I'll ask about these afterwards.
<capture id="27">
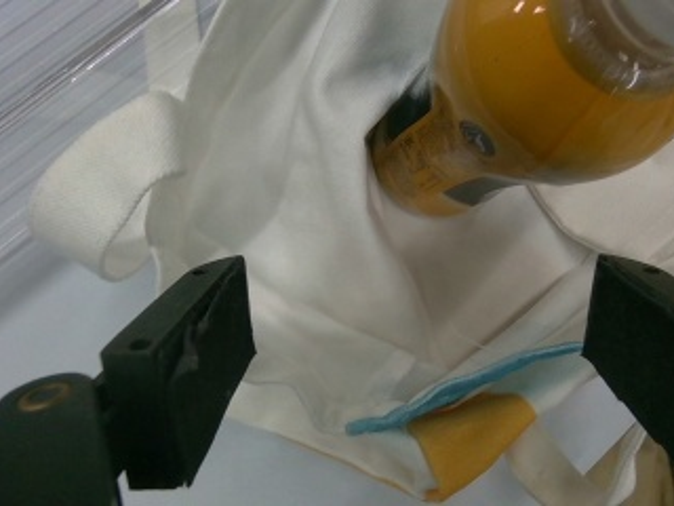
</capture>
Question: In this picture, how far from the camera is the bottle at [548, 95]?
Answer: 8.6 cm.

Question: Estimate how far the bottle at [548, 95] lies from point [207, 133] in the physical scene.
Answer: 11.2 cm.

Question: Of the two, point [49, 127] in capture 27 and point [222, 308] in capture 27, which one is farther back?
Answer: Point [49, 127] in capture 27.

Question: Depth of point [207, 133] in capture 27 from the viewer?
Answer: 15.8 cm.

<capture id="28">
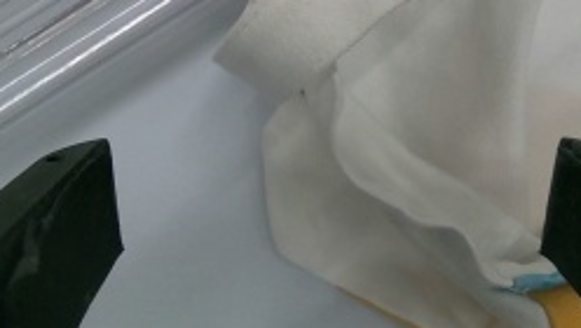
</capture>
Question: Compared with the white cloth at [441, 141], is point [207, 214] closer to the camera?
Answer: Nope.

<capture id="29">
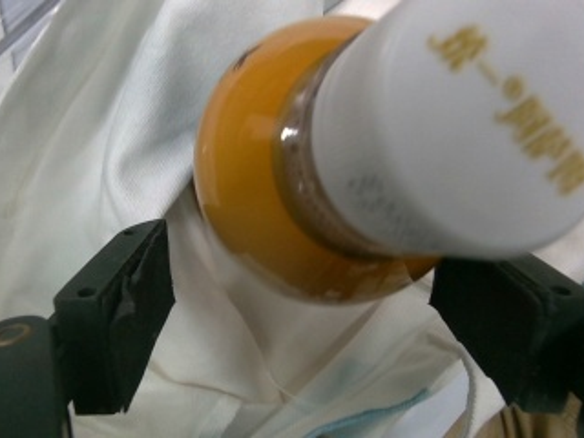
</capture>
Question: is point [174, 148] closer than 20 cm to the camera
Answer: Yep.

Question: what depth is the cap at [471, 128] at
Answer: 4.2 cm.

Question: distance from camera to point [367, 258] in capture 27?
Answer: 15.7 cm.

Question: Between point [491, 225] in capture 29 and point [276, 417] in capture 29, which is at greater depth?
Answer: Point [276, 417] in capture 29.

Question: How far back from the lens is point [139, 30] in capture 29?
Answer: 15.0 cm.

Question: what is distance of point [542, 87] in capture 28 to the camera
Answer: 23.2 cm.

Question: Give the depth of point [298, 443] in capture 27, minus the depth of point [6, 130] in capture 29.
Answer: 10.2 cm.

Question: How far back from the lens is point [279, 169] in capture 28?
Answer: 20.5 cm.

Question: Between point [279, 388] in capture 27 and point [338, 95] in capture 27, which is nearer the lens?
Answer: Point [338, 95] in capture 27.

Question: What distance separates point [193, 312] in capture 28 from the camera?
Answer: 22.1 cm.

